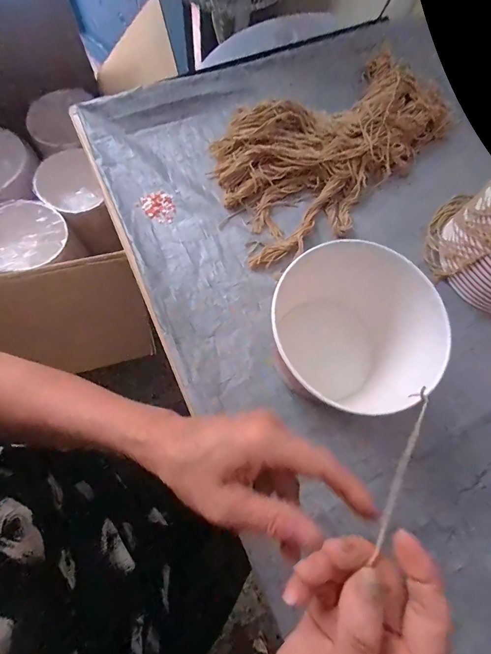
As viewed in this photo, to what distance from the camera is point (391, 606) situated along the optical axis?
7.59 inches

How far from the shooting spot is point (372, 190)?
504mm

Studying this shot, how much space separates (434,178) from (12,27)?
0.911 meters

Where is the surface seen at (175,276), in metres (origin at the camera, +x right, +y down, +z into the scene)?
(-0.094, -0.069, 0.451)

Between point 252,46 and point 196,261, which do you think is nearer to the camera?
point 196,261

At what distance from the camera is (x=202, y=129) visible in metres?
0.529

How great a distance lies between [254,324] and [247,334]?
1.6 cm

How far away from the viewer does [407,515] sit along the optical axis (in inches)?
15.25

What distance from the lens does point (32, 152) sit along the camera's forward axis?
2.347 feet

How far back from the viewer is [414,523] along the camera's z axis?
385 mm

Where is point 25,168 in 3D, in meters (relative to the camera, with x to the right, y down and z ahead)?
(-0.464, -0.334, 0.706)

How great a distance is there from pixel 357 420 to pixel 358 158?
367mm

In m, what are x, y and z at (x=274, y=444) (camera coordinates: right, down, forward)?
(0.019, 0.079, 0.223)

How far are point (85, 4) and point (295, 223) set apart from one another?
1.505m

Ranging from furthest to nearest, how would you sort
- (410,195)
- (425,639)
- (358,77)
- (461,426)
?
(358,77), (410,195), (461,426), (425,639)

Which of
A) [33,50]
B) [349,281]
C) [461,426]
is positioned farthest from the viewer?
[33,50]

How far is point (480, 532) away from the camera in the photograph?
38.7 centimetres

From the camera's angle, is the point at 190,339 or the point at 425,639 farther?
the point at 190,339

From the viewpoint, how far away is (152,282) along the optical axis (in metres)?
0.440

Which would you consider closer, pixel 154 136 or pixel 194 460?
pixel 194 460

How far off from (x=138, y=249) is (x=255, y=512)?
1.198 ft

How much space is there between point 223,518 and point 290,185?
43.7cm

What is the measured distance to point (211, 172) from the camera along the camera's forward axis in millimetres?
497
